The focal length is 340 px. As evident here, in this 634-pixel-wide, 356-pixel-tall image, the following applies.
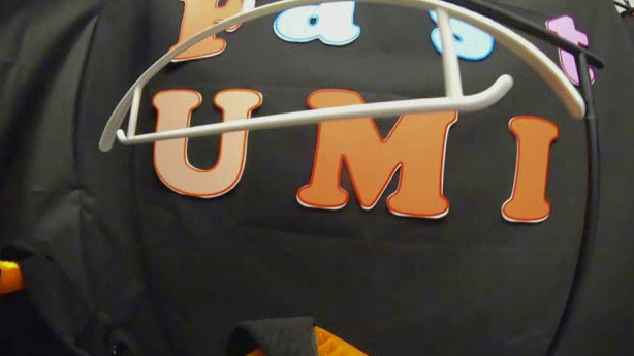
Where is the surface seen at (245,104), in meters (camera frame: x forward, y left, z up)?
(0.854, 0.192, 0.224)

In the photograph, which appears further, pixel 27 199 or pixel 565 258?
pixel 565 258

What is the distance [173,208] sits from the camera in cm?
86.0

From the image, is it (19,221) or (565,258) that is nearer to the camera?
(19,221)

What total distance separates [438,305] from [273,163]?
2.000ft

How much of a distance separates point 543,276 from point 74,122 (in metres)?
1.500

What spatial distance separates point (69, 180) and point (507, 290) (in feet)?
4.282

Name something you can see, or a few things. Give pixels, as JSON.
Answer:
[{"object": "bare white hanger", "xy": [335, 103]}]

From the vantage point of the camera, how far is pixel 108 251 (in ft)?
2.807

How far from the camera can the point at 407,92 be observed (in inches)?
32.28

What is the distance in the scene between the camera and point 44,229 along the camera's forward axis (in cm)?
69.2

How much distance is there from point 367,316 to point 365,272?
0.136 m

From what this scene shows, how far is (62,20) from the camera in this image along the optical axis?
71.1 centimetres

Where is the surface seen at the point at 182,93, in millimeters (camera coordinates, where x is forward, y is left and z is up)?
(869, 386, 278)

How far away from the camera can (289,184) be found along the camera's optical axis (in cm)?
83.6

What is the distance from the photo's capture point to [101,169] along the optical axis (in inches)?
33.31

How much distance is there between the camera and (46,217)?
0.704m
